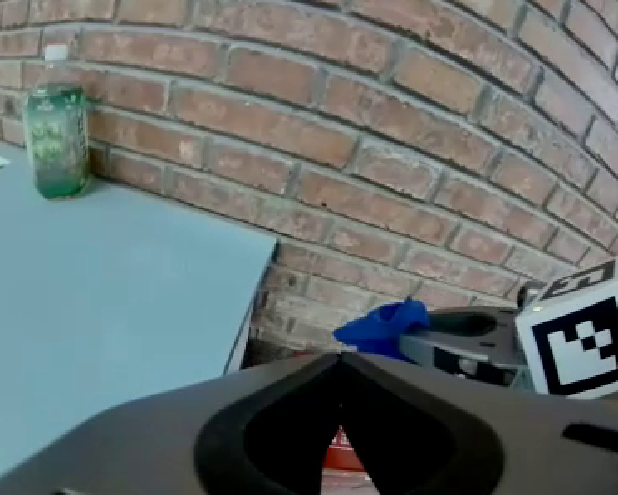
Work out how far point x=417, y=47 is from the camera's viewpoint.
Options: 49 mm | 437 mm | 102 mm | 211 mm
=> 211 mm
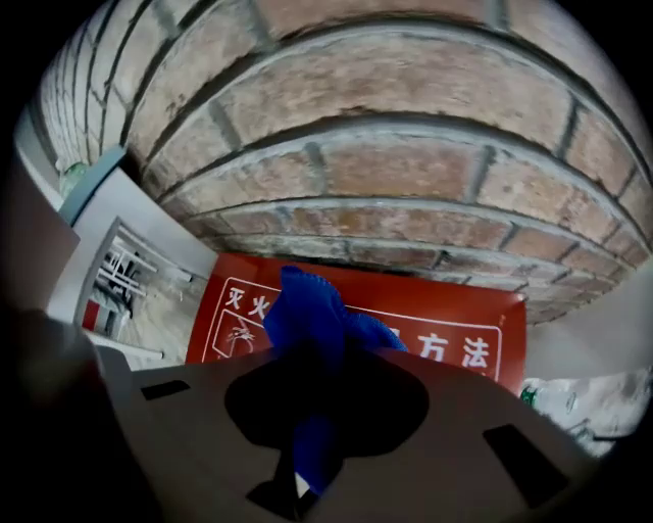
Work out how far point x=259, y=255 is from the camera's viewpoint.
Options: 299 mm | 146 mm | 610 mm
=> 299 mm
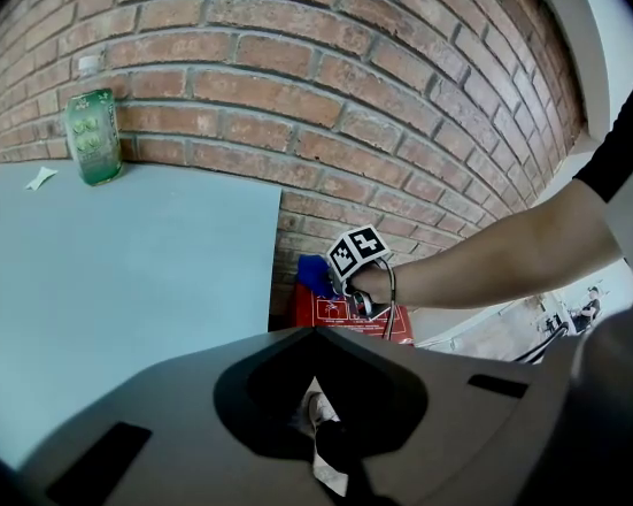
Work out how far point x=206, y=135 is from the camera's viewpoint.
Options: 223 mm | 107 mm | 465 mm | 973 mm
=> 223 mm
